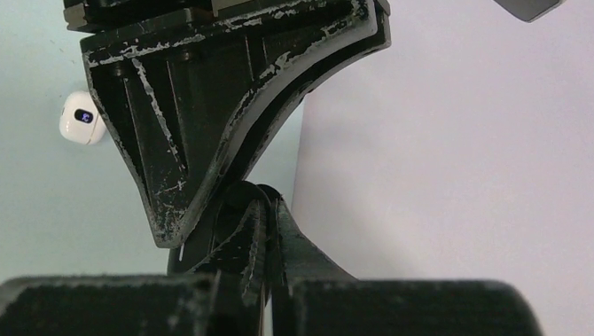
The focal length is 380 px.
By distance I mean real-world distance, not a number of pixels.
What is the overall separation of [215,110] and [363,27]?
0.054 meters

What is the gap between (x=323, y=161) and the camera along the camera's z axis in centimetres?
68.3

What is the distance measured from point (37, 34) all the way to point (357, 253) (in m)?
0.523

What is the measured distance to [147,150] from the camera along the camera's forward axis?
0.142 meters

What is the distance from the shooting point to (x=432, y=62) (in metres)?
0.588

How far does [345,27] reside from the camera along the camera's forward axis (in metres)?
0.103

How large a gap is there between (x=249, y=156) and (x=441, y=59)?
19.74 inches

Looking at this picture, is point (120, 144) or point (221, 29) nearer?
point (221, 29)

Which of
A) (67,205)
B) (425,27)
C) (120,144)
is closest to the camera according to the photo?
(120,144)

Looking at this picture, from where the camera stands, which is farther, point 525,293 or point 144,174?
point 525,293

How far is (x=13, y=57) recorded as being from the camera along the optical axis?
33.8 cm

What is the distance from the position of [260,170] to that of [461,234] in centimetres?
31.2

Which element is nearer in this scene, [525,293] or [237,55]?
[237,55]

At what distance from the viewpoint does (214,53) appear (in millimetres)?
122

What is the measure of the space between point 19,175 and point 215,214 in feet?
1.010

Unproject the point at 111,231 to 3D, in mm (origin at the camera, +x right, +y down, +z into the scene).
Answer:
(-217, 75, 431)

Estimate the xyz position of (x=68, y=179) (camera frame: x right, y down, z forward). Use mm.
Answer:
(-243, 12, 387)

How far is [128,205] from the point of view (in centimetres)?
44.5

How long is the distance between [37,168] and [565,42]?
2.066 ft

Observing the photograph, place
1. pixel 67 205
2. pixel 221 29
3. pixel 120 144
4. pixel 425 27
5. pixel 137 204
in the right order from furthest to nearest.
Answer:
pixel 425 27, pixel 137 204, pixel 67 205, pixel 120 144, pixel 221 29

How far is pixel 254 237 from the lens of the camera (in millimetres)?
100

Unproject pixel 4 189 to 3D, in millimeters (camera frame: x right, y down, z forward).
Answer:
(-278, 20, 341)

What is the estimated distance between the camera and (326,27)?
106 mm
